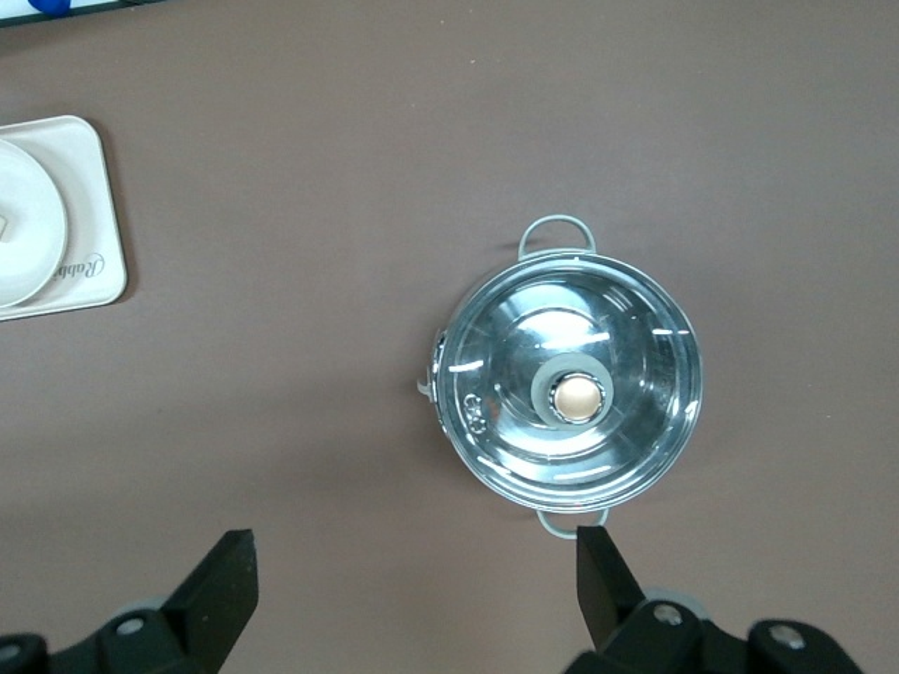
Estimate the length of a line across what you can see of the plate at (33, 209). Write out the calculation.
True size: about 16.0 cm
Opposite edges: (33, 159), (33, 295)
Size in pixels = 295 - 159 = 136 px
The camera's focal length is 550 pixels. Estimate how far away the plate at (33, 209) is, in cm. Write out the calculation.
Distance = focal length * true size / size in pixels = 550 * 16.0 / 136 = 64.7 cm
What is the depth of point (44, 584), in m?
0.689
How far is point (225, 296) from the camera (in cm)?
64.0
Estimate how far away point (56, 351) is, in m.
0.658
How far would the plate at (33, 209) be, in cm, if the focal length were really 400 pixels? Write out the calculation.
Distance = focal length * true size / size in pixels = 400 * 16.0 / 136 = 47.1 cm
